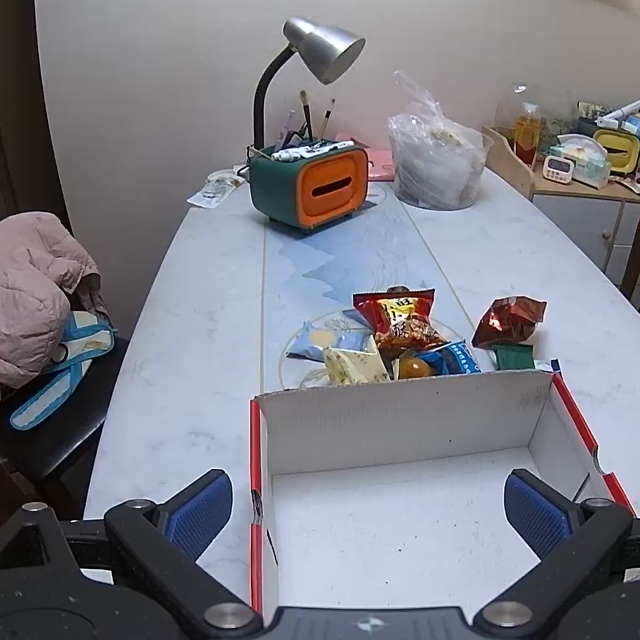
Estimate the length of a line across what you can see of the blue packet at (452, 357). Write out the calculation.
True size ≈ 6.0 cm
Edges: (422, 359), (473, 356)
Size in the image = √((473 - 422)² + (359 - 356)²) = 51 px
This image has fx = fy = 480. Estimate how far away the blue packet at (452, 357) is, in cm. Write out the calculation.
Distance from the camera = focal length · true size / size in the image = 480 · 6.0 / 51 = 56.5 cm
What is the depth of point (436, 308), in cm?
68.6
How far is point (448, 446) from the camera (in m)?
0.468
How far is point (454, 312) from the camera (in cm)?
68.4
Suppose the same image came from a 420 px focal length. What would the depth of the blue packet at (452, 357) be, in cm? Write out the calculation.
Distance from the camera = focal length · true size / size in the image = 420 · 6.0 / 51 = 49.4 cm
